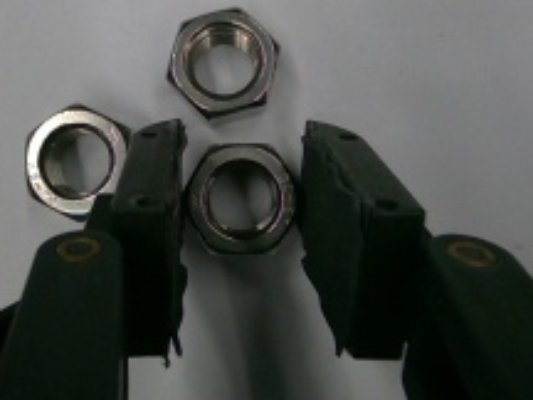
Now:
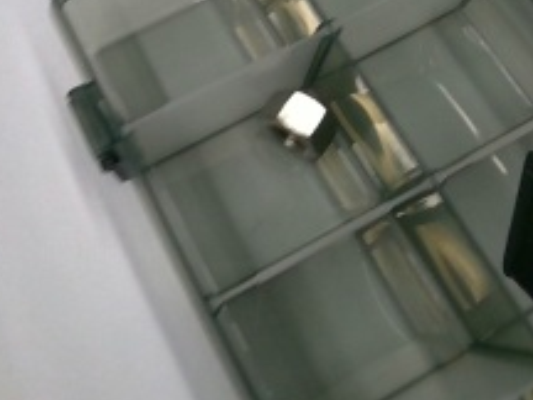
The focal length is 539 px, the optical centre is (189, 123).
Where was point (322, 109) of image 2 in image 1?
out of view
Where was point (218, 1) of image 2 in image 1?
out of view
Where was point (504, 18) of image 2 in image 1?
out of view
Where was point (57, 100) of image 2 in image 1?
out of view
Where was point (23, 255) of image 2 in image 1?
out of view
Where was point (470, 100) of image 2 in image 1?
out of view
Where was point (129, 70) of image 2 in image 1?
out of view
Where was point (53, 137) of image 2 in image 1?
out of view
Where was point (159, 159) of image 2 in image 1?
out of view
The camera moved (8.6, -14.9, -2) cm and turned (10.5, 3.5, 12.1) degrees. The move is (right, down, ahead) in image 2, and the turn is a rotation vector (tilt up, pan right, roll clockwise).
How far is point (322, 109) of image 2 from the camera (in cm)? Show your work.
Match in image 1: out of view, so can't triangulate
Depth: about 16.0 cm
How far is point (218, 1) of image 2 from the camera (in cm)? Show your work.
Match in image 1: out of view, so can't triangulate
Depth: about 19.5 cm
